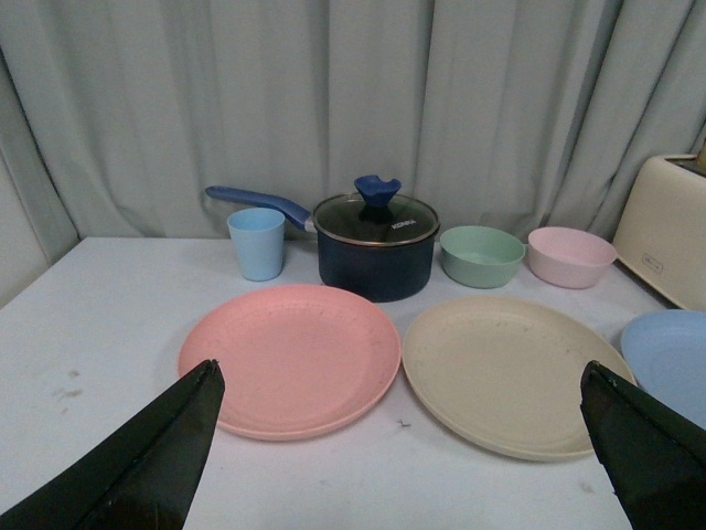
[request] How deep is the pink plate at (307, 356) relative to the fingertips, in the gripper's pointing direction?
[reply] 11.6 in
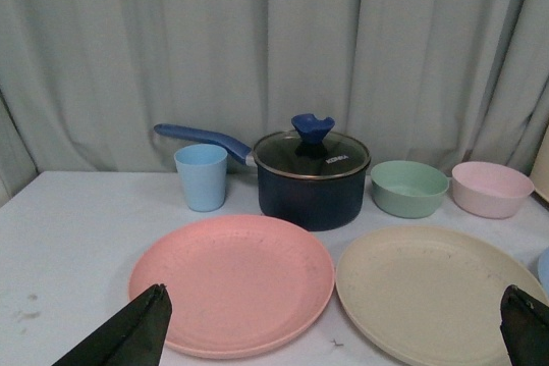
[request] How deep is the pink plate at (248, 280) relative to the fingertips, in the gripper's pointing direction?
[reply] 11.7 in
